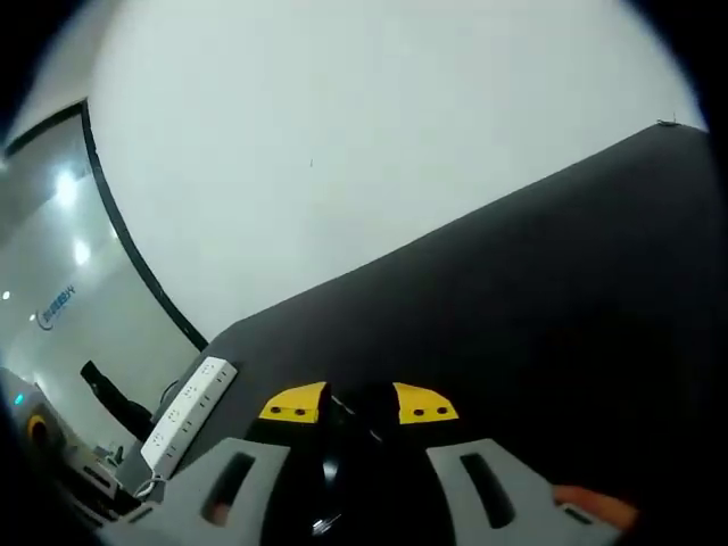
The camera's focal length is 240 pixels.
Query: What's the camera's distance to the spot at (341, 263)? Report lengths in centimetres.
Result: 37.6 cm
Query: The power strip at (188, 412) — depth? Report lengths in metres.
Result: 0.203 m
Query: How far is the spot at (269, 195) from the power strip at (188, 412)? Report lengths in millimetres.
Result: 338 mm
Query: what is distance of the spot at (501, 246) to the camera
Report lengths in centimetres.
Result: 17.7 cm
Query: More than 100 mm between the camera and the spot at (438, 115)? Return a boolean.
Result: true
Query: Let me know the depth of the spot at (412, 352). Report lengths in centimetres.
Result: 14.7 cm
